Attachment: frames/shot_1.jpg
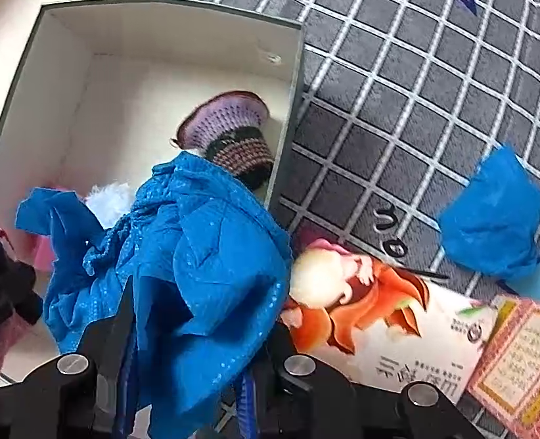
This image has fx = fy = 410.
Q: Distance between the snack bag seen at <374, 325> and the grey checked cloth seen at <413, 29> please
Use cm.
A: 24.9
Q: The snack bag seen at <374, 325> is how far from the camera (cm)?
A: 24.6
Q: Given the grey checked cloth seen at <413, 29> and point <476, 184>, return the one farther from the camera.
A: grey checked cloth seen at <413, 29>
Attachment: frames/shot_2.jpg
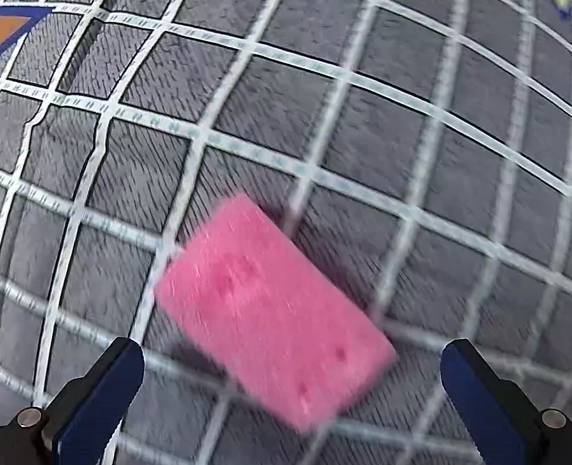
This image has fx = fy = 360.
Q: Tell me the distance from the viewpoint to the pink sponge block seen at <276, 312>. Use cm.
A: 10.9
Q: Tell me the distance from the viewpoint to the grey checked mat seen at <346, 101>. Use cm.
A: 12.9
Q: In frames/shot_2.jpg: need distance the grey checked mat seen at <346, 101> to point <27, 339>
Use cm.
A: 16.7
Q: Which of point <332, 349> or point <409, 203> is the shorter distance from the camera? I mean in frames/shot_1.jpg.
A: point <332, 349>
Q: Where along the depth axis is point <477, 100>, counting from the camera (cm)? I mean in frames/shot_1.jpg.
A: 31.0
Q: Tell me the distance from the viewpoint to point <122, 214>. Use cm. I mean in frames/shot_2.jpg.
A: 12.7
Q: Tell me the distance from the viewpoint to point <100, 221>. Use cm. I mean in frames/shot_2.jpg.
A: 12.6
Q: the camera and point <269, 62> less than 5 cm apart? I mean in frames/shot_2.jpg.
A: nope
